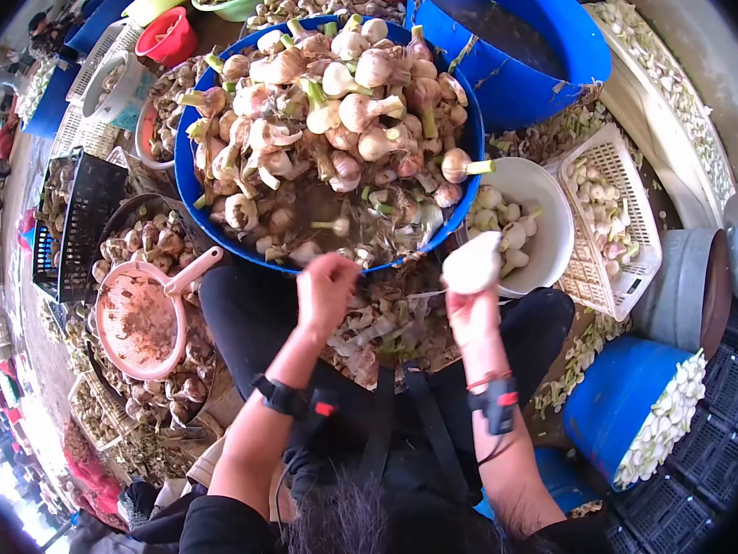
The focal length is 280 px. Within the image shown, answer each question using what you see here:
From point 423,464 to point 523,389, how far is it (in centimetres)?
22.4

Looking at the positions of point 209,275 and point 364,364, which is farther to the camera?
point 364,364

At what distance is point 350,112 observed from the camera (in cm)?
34.7

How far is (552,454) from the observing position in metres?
1.014

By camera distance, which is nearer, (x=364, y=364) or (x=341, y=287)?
(x=341, y=287)

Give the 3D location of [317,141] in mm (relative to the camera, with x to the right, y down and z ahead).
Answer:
(-82, -212, 404)

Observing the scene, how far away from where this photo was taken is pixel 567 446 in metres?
0.994

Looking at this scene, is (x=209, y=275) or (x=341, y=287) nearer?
(x=341, y=287)

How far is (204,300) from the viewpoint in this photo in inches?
16.23

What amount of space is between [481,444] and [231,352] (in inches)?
15.13

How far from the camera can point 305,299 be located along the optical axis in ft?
1.166

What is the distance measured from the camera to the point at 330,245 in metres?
0.524

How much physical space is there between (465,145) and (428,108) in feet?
0.370

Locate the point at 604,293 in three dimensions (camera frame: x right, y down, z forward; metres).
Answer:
(0.718, 0.057, 0.640)

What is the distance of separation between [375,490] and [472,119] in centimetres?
61.4

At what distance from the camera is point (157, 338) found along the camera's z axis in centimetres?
46.9

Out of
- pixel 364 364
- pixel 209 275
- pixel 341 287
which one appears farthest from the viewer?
pixel 364 364

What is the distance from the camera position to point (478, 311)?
366 mm

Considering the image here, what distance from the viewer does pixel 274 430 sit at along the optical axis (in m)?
0.293

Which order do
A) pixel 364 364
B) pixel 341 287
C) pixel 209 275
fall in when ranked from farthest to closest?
pixel 364 364
pixel 209 275
pixel 341 287

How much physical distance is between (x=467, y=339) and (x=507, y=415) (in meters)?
0.119

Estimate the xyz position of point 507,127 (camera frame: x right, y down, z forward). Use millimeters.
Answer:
(458, -487, 753)

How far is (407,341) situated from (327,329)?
30.0 centimetres
